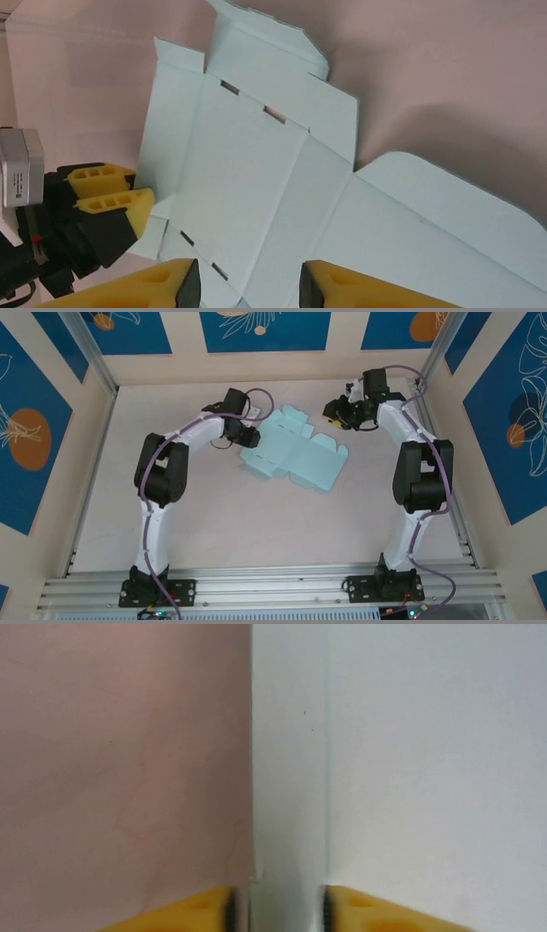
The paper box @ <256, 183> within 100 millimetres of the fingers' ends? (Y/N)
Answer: N
